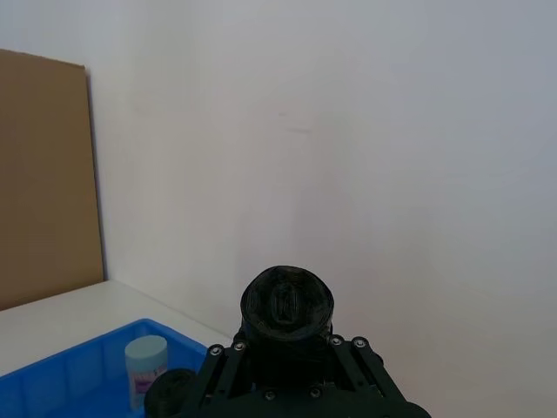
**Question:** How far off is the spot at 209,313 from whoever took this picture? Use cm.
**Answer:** 61.8 centimeters.

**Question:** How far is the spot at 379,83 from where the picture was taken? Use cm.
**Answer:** 37.0 centimeters.

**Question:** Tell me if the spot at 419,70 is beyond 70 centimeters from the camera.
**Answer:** Nope.

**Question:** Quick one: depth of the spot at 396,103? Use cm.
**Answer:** 36.2 centimeters.

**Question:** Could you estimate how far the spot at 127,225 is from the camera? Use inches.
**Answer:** 29.5 inches.

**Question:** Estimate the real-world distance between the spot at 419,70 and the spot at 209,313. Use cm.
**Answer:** 50.4 centimeters.

